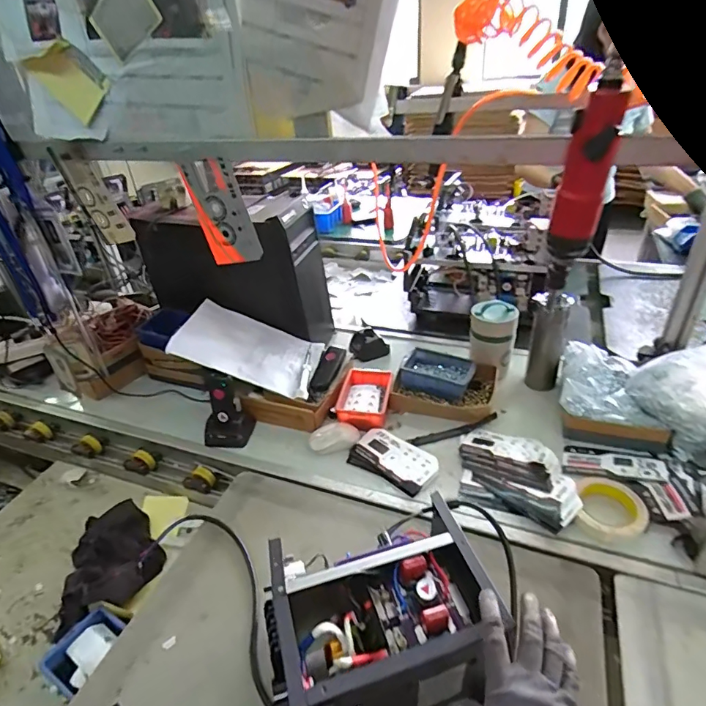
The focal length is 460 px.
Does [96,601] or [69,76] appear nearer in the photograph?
[69,76]

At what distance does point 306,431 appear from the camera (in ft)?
2.945

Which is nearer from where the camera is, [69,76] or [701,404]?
[69,76]

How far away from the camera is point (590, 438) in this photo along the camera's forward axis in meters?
0.841

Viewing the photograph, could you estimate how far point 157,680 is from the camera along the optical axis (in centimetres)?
56.4

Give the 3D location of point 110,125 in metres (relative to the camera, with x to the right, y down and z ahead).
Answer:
(-0.310, -0.291, 0.584)

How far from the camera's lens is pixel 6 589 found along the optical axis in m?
0.769

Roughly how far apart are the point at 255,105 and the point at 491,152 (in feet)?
3.293

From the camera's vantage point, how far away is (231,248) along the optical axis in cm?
61.4

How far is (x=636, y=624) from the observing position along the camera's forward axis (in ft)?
1.919

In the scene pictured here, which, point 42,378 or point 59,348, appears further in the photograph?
point 42,378

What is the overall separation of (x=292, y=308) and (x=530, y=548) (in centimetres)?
97.4

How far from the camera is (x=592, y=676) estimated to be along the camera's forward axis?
535 millimetres

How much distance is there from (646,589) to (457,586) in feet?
0.956

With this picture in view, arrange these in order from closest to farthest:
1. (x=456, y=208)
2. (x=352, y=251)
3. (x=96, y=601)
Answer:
(x=96, y=601) → (x=456, y=208) → (x=352, y=251)

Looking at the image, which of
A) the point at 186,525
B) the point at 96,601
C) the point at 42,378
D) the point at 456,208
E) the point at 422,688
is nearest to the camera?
the point at 422,688

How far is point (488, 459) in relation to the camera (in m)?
0.802

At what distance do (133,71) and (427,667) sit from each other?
0.715 meters

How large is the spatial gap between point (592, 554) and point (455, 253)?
29.25 inches

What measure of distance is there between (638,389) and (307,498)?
626mm

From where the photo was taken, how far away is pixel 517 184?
133.0 centimetres

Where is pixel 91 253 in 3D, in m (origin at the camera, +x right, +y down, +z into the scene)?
(-0.856, -0.328, 1.496)

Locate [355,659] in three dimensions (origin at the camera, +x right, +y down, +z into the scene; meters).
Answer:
(0.003, 0.303, 0.451)
